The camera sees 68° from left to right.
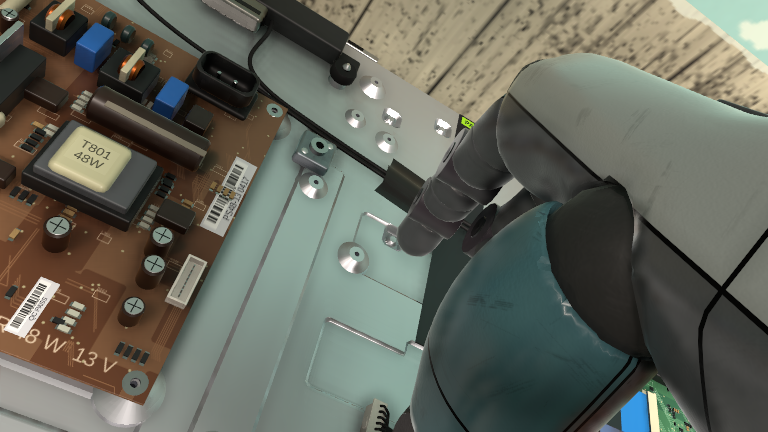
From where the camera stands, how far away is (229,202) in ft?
0.856

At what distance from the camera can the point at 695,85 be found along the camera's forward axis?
0.411 meters

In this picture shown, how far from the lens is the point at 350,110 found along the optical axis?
342 millimetres

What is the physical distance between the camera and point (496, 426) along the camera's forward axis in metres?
0.102

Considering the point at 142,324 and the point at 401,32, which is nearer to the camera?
the point at 142,324

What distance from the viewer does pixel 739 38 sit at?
1.246 feet

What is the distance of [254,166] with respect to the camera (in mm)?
278

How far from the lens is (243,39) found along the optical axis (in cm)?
32.9

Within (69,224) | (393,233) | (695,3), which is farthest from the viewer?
(695,3)

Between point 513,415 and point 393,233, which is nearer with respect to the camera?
point 513,415

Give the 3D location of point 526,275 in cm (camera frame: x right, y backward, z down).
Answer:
(2.4, -9.6, 1.0)

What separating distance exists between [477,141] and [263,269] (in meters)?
0.126

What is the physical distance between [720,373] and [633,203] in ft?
0.095

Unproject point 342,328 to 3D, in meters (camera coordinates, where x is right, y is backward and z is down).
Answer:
(-0.020, -0.270, 0.053)

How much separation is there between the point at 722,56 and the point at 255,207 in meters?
0.332

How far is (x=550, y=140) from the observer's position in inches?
4.70

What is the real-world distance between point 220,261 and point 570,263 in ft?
0.628

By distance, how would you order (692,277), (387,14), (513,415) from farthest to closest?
(387,14) > (513,415) > (692,277)

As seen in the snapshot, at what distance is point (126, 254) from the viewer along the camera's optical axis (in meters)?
0.226

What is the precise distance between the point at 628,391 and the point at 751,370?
33 millimetres

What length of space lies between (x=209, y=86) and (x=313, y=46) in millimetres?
89

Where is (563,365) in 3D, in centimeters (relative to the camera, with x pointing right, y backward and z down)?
(2.9, -9.4, 2.5)

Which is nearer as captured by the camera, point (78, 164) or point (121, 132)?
point (78, 164)
